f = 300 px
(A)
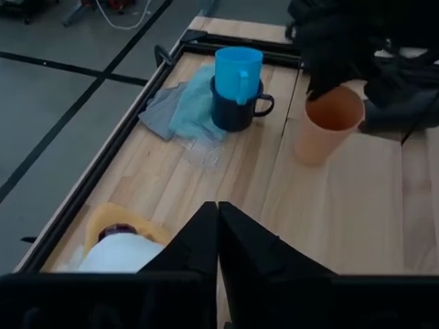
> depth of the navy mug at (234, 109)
Approx. 0.57 m
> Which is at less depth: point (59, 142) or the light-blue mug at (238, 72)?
The light-blue mug at (238, 72)
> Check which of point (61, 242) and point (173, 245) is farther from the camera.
Point (61, 242)
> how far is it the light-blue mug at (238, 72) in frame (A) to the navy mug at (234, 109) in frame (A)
Approx. 0.08 m
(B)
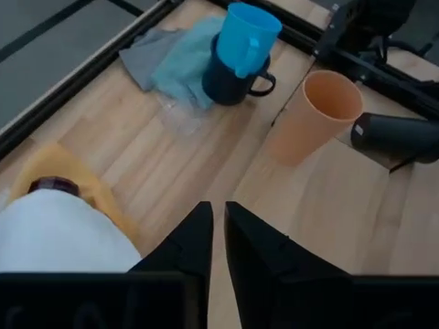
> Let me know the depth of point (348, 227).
Approx. 0.44 m
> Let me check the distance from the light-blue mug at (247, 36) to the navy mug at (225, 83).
Approx. 0.09 m
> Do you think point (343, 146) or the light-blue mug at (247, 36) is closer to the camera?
The light-blue mug at (247, 36)
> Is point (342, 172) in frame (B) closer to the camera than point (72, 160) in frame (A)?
Yes
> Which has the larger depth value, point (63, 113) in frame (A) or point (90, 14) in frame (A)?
Point (90, 14) in frame (A)
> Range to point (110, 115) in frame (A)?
Approx. 1.91 m
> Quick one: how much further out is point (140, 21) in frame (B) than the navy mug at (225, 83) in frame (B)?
Approx. 0.09 m
